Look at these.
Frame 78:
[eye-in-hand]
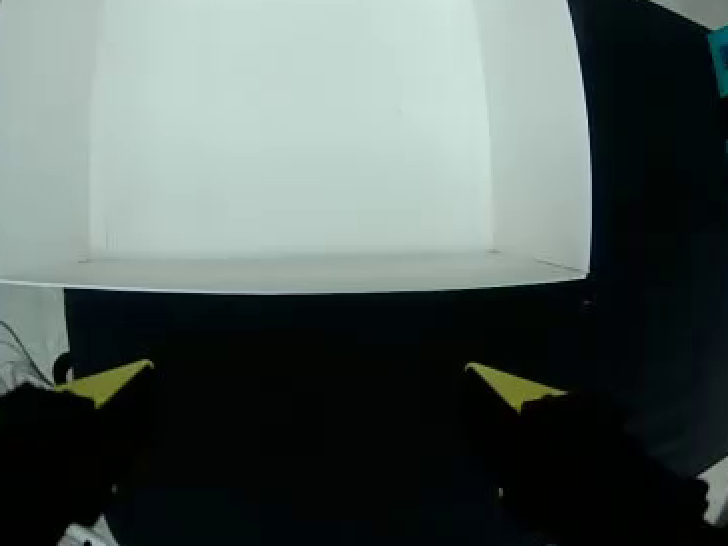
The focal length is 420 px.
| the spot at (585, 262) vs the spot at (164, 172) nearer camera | The spot at (585, 262). |
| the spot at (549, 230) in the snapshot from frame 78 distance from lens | 27.6 centimetres. |
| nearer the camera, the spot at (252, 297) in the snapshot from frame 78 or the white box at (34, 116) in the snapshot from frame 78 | The white box at (34, 116) in the snapshot from frame 78. |
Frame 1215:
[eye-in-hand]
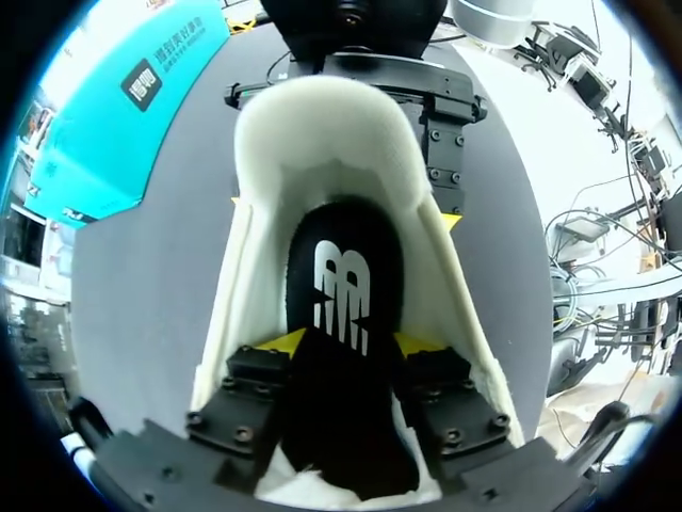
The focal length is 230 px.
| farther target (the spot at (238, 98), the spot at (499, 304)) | The spot at (499, 304). |
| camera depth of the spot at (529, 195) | 15.7 centimetres. |
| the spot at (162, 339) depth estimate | 13.8 centimetres. |
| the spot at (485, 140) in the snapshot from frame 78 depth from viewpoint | 35.5 centimetres. |
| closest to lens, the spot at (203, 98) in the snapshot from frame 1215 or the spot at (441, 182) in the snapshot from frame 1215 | The spot at (441, 182) in the snapshot from frame 1215. |
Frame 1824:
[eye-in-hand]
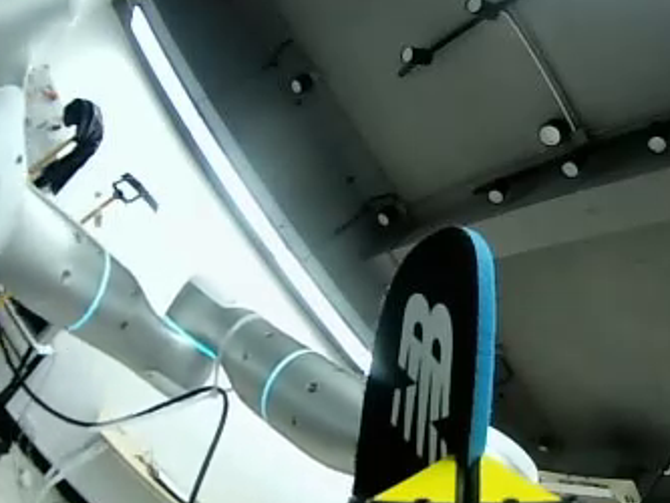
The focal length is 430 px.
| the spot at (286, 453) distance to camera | 301.7 centimetres. |
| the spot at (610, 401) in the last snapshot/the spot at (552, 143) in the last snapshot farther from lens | The spot at (610, 401) in the last snapshot. |
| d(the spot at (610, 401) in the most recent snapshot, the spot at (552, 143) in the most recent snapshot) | 210.1 centimetres. |
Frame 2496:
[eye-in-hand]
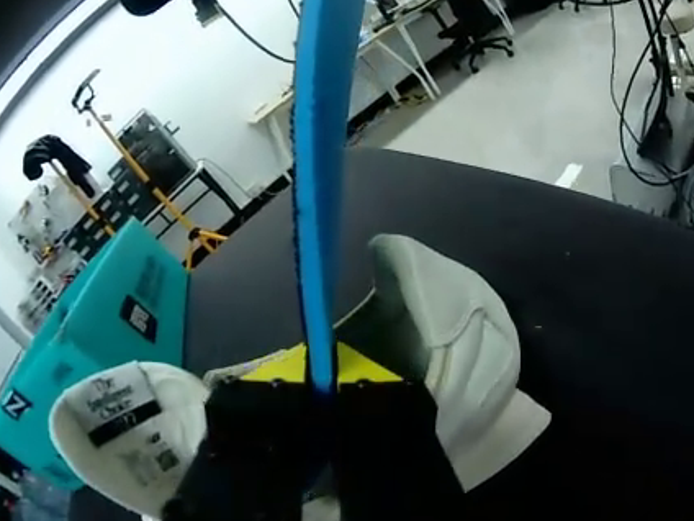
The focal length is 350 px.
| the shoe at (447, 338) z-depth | 11.5 centimetres. |
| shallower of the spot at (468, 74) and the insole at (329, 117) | The insole at (329, 117). |
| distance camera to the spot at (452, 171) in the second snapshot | 9.9 centimetres. |
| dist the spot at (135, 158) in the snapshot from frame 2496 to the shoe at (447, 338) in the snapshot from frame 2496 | 274.6 centimetres. |
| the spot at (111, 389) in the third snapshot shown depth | 252.3 centimetres. |
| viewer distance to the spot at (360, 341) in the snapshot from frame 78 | 36.6 centimetres. |
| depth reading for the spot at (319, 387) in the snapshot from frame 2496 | 9.4 centimetres. |
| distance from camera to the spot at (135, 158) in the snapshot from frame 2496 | 217.7 centimetres. |
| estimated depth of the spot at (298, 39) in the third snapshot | 300.3 centimetres. |
